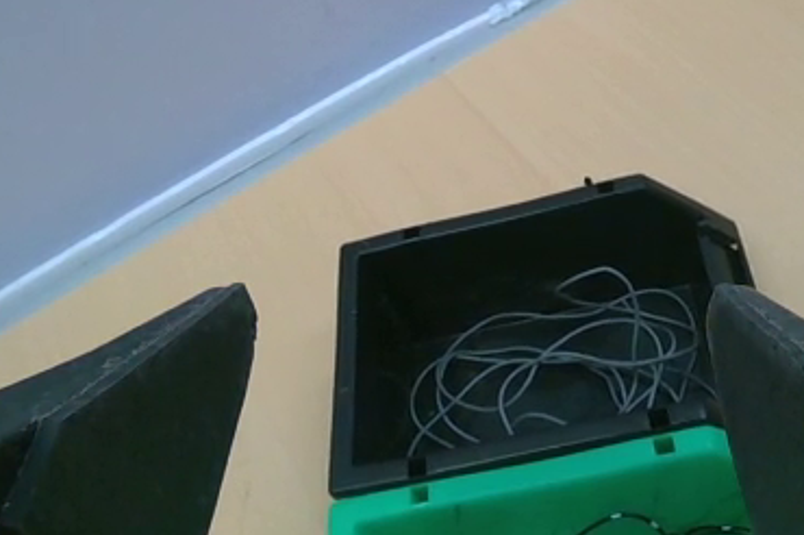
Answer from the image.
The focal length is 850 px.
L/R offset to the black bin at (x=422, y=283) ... left by 0.035 metres
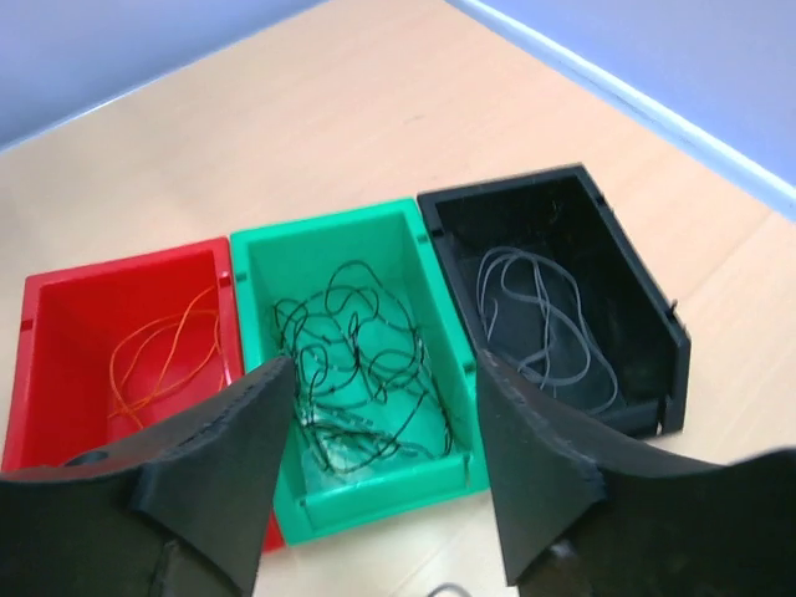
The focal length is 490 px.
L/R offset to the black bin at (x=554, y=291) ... right by 0.123 metres
